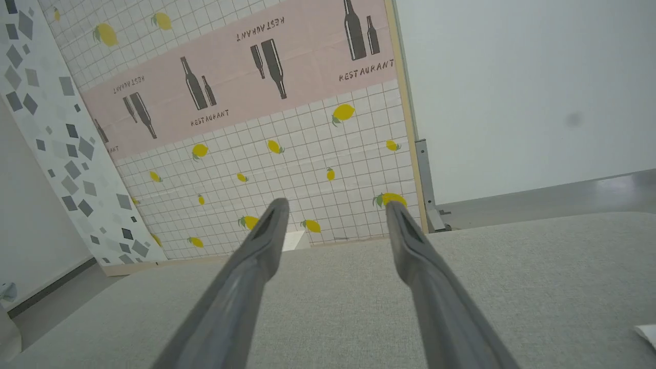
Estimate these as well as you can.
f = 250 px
Of pixel 274,288 and pixel 251,216, which one is farther from the camera? -> pixel 251,216
What's the camera depth reading for pixel 591,74? -> 80.5 cm
I want to know how far pixel 513,133 is from the camera. -> 91.9 cm
